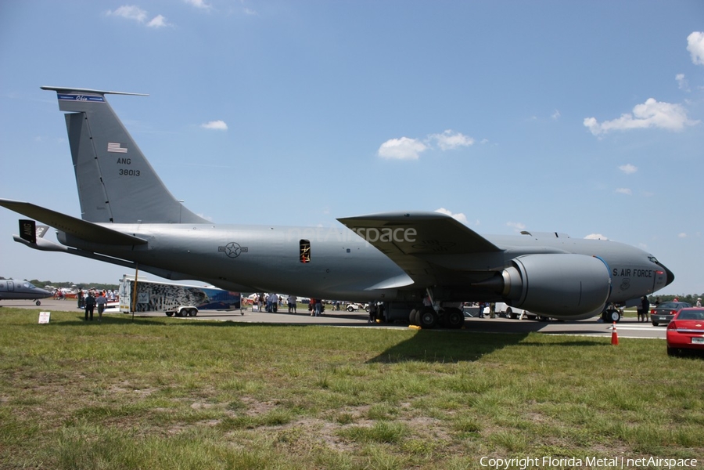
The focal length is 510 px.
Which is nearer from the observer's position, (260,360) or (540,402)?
(540,402)

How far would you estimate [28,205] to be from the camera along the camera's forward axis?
1342 centimetres

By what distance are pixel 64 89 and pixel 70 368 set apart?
12743 millimetres

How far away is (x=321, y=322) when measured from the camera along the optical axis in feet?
74.0

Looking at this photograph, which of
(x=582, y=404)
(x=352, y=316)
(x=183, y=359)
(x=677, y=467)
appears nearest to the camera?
(x=677, y=467)

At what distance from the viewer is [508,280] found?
42.9 feet

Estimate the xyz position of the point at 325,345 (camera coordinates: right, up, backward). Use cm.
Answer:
(-62, -251, -1162)

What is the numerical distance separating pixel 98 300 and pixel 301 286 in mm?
8354

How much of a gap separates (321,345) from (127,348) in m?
4.01

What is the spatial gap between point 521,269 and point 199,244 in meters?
10.5

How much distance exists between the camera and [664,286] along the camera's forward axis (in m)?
20.3

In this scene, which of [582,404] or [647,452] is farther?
[582,404]

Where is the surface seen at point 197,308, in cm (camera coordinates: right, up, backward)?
(-961, -455, -3161)

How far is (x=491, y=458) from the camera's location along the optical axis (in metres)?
4.00

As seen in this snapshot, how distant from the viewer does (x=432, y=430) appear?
4.75 m

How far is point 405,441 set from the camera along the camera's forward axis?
14.4 feet

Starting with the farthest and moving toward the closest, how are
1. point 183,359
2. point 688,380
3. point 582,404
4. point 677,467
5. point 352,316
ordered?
point 352,316 → point 183,359 → point 688,380 → point 582,404 → point 677,467

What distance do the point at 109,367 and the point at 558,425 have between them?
6.53 metres

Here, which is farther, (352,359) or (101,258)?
(101,258)

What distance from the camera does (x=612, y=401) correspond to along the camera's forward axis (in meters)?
5.93

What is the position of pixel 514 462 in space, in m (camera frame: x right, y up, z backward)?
(1.25, -1.74, -3.90)

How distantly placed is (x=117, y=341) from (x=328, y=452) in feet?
29.7

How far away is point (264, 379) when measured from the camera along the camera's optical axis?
7219 millimetres
